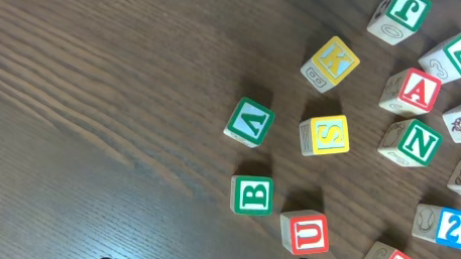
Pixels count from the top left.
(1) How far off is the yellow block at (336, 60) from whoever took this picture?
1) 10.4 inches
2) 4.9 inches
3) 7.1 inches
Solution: 1) 10.4 inches
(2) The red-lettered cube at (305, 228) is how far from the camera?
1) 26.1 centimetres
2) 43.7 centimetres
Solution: 1) 26.1 centimetres
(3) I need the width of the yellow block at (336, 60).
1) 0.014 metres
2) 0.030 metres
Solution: 2) 0.030 metres
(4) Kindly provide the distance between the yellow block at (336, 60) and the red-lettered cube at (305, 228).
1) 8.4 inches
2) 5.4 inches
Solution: 2) 5.4 inches
